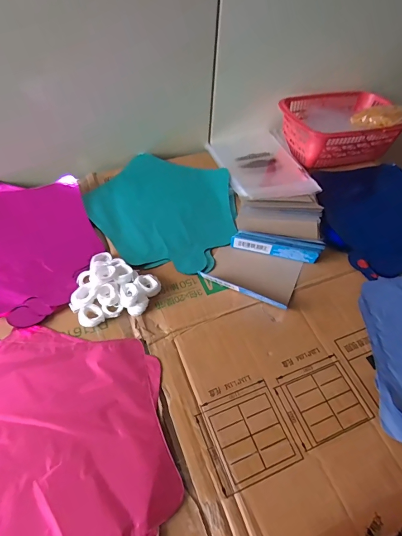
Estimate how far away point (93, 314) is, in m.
0.385
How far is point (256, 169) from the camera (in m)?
0.567
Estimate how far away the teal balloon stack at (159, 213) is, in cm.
51.1
